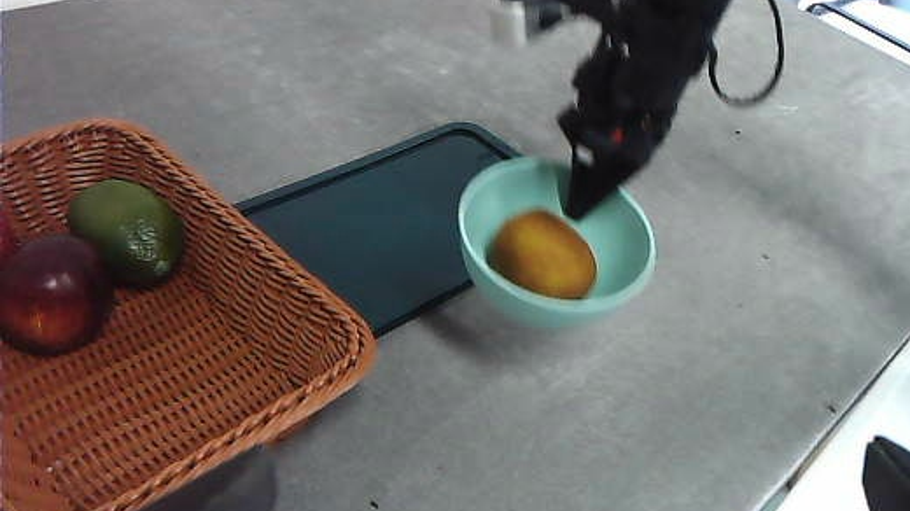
If someone meant to list the orange-brown fruit and the green fruit at 125,230 from right to left but mistakenly went left to right, which would they name first, the green fruit at 125,230 or the orange-brown fruit?
The green fruit
If the wrist camera were aimed at the orange-brown fruit, which way should it pan to aim at the green fruit at 125,230, left or right?
Left
